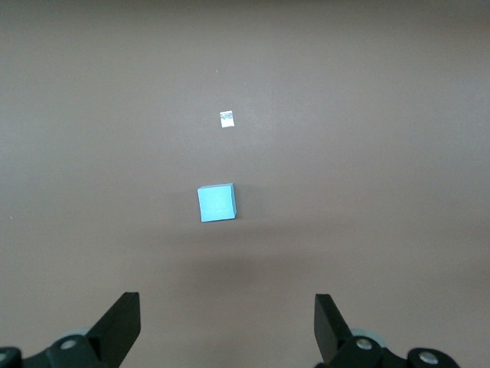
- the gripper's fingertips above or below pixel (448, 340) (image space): Above
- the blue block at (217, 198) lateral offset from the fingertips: Left 4.6cm
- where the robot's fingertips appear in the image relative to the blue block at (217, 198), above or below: Below
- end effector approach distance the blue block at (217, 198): 38.0cm
